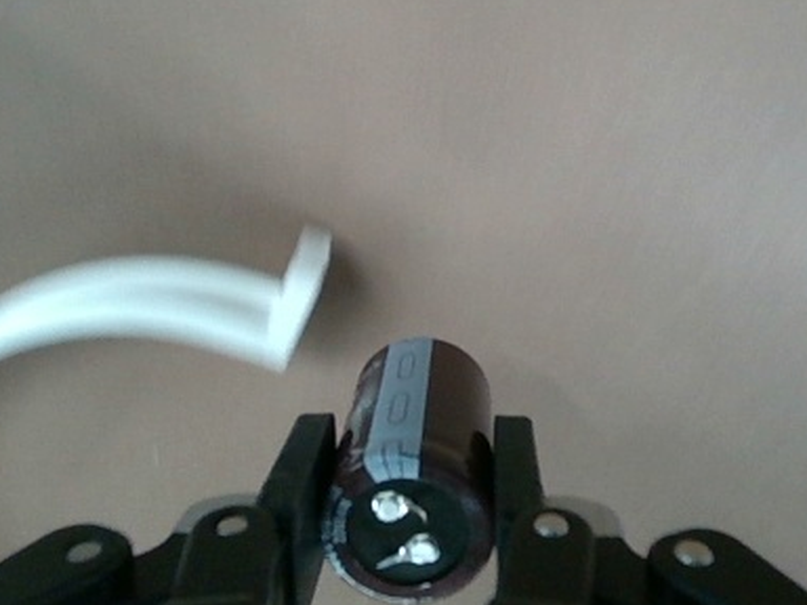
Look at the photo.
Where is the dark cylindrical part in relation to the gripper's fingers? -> The dark cylindrical part is between the gripper's two black fingers.
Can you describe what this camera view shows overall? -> A black two-finger gripper is at the bottom of the view, with a dark brown capacitor that has a pale stripe and two metal terminals. A curved white piece with a flat end comes in from the left, and the background is a plain beige-grey surface.
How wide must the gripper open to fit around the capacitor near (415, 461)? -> 2.6 cm.
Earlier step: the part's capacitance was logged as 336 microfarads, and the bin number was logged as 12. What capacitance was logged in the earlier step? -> The logged capacitance was 336 microfarads.
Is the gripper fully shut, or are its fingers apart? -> Its fingers are apart.
